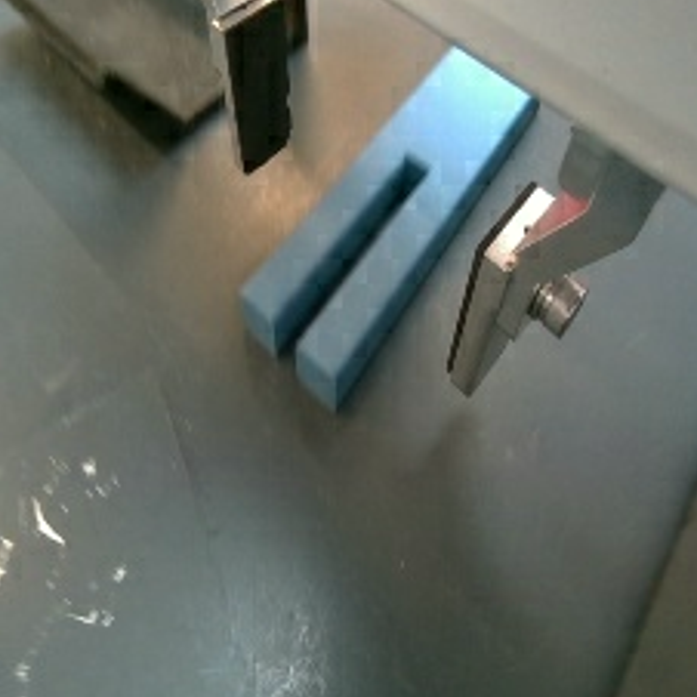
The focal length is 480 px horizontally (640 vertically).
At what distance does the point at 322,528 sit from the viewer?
13.6 centimetres

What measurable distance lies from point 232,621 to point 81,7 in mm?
240

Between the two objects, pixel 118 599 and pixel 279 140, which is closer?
pixel 118 599

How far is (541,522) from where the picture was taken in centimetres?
13.8

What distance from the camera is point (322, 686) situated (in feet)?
0.392

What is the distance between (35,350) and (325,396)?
100mm

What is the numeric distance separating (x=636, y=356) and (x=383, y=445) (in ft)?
0.293

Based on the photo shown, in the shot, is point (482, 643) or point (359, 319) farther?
point (359, 319)

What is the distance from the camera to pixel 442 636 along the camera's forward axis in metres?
0.125

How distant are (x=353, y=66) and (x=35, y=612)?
0.676ft

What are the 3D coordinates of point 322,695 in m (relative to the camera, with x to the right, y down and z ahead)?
(-0.006, 0.064, 0.119)

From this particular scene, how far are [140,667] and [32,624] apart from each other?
3.1 centimetres

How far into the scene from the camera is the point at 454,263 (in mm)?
178

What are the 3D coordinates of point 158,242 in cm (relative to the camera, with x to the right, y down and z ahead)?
(-7.2, -3.0, 18.0)

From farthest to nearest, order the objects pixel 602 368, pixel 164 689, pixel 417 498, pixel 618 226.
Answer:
pixel 602 368, pixel 417 498, pixel 164 689, pixel 618 226

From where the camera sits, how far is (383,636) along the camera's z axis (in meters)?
0.125

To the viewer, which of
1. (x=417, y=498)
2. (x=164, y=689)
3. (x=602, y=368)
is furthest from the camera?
(x=602, y=368)

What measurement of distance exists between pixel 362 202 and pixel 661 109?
4.50 inches

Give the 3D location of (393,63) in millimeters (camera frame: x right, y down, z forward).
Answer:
(22, -104, 232)

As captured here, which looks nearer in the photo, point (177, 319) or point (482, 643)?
point (482, 643)

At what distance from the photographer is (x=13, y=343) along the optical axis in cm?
15.9

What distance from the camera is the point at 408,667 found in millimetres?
122

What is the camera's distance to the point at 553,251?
0.101m
